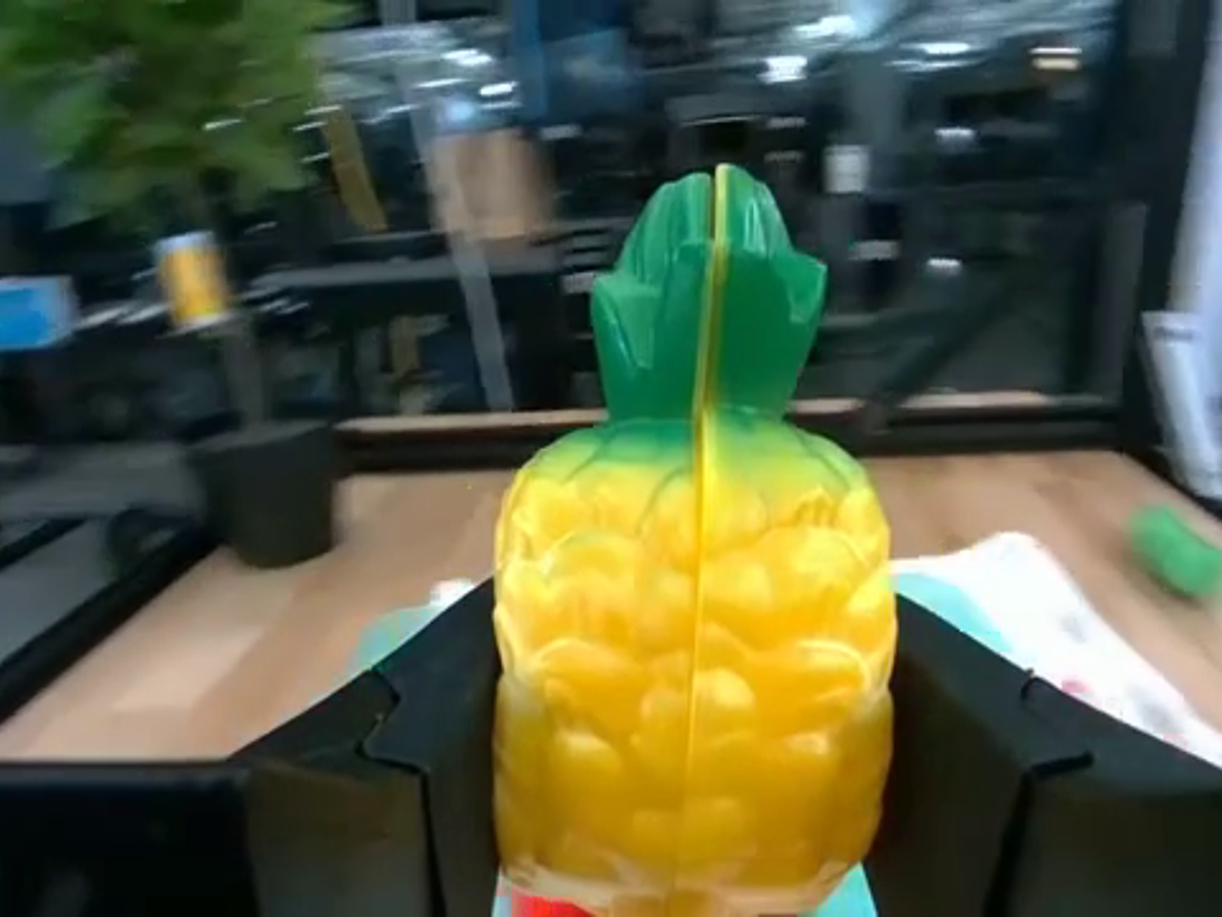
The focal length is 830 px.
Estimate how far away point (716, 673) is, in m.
0.070
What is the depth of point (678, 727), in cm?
7.1
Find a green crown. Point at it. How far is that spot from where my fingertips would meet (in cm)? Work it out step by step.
Where the fingertips would meet: pixel (677, 611), depth ≈ 11.0 cm
Green crown: pixel (752, 327), depth ≈ 8.0 cm
Forward = object depth − fingertip depth = 8.0 − 11.0 = -3.0 cm
Right of the fingertips ≈ 0.5 cm
Down from the fingertips ≈ -3.3 cm
Distance = √(forward² + right² + down²) = √((-3.0)² + 0.5² + (-3.3)²) = 4.5 cm
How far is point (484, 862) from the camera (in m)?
0.082
